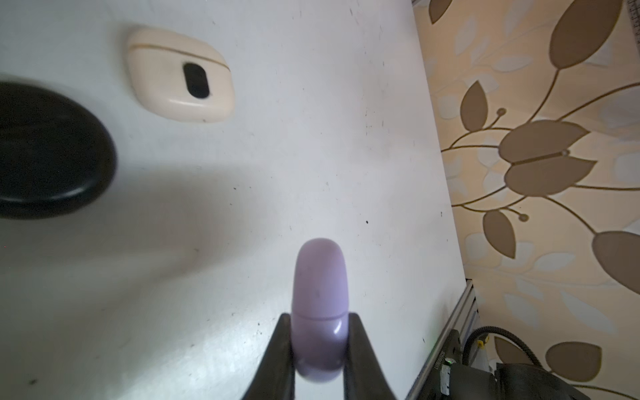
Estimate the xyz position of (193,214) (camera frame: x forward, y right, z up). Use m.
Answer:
(0.135, -0.076, -0.008)

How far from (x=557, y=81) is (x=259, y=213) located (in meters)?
0.645

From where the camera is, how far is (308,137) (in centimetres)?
21.8

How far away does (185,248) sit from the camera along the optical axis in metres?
0.129

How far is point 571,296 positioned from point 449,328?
0.293 m

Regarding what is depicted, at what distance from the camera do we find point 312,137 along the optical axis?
0.729 ft

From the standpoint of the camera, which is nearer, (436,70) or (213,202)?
(213,202)

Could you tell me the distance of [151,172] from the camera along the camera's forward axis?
0.123 metres

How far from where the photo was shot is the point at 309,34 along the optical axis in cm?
24.4

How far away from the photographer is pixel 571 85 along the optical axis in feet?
1.447

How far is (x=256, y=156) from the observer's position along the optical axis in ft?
0.566

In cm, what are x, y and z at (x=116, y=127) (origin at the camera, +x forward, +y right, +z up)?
(11.5, -10.5, 3.5)

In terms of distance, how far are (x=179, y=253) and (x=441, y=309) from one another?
1.396ft

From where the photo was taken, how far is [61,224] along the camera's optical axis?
9.7 cm

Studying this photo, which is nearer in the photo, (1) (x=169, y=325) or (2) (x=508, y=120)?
(1) (x=169, y=325)

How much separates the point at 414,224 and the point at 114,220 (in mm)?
364

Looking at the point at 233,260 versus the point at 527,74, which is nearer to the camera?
the point at 233,260

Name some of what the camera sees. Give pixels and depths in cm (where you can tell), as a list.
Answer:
- black pebble-shaped case (51,149)
- cream rounded-square plastic case (180,74): 11.9 cm
- glossy lavender oval plastic case (318,276): 7.8 cm
